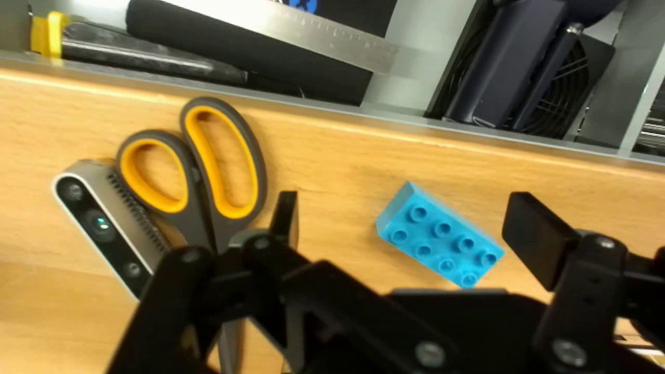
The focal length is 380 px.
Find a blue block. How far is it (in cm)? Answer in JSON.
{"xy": [438, 236], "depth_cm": 21.1}
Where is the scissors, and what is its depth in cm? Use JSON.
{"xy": [228, 223], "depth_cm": 21.8}
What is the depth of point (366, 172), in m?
0.218
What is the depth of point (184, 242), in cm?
23.3
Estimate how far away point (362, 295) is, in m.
0.085
